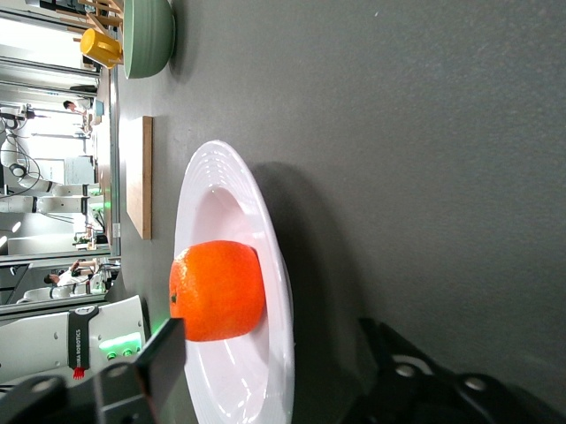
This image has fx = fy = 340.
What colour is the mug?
The mug is yellow.
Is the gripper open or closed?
Open
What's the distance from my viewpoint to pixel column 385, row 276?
5.7 inches
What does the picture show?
A robot gripper reaches towards an orange fruit on a white plate on a grey table, with a wooden board, a green bowl, a yellow mug and other robot arms beyond, all seen sideways.
